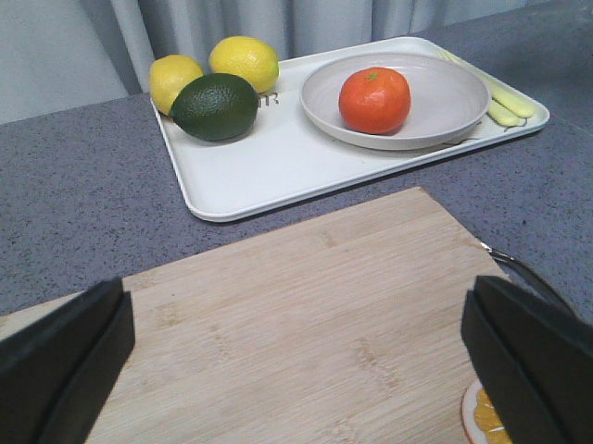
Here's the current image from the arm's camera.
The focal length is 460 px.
In the gripper's camera frame: up or down to point at the orange located at column 375, row 99? -> up
Please tell me the depth of the orange located at column 375, row 99 as seen from the camera. Report lengths in m. -> 0.430
Quick one: lateral offset from the jaws to the orange located at column 375, row 99? Report lengths in m. -> right by 0.079
